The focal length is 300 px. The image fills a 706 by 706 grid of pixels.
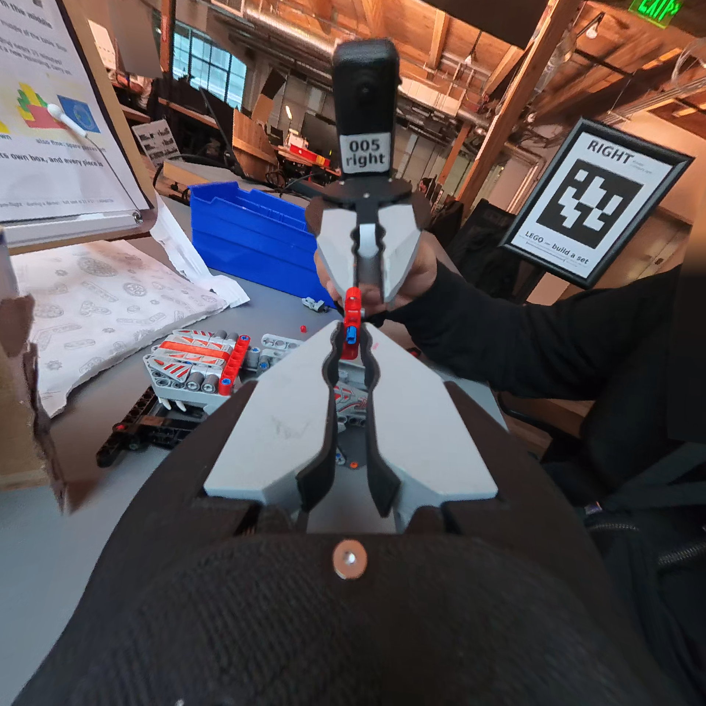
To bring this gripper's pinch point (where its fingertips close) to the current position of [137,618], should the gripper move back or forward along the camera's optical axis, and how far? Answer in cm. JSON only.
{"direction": "back", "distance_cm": 10.9}

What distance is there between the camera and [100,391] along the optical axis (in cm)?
21.4

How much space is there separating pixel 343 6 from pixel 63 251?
725.0 centimetres

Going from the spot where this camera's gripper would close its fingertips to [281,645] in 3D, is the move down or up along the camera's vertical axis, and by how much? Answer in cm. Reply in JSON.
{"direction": "down", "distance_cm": 5.6}

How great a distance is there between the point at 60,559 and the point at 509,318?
18.07 inches

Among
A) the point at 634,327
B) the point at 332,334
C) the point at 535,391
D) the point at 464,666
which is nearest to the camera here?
the point at 464,666

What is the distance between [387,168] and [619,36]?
5639 mm

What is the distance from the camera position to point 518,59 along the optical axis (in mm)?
4159

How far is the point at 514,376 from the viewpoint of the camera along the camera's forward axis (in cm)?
42.2

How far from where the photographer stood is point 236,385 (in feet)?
0.58

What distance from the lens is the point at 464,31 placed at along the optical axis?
4.53m

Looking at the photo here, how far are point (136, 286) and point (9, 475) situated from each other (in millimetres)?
203

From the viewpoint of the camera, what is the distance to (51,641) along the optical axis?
11.7 cm

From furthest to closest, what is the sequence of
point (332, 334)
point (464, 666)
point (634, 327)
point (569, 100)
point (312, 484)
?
point (569, 100) > point (634, 327) > point (332, 334) > point (312, 484) > point (464, 666)

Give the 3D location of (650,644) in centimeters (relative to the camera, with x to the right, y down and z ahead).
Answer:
(21.9, 21.4, 21.8)

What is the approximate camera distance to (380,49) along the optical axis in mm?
187

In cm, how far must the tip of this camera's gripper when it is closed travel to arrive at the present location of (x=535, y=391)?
39.2

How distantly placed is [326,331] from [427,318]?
0.26 meters

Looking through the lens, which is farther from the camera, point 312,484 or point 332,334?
point 332,334

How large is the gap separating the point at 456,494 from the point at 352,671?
0.04 metres

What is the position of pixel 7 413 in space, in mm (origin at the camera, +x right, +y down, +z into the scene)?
(-122, 21, 105)

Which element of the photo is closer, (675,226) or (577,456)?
(577,456)

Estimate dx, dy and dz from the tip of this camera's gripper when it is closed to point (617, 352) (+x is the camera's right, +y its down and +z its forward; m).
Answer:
(0.318, 0.015, 0.203)

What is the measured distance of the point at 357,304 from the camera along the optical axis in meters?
0.14

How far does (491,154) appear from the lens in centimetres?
325.5

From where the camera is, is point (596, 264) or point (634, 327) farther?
point (596, 264)

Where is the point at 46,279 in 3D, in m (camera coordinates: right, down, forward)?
(-0.257, -0.061, 0.248)
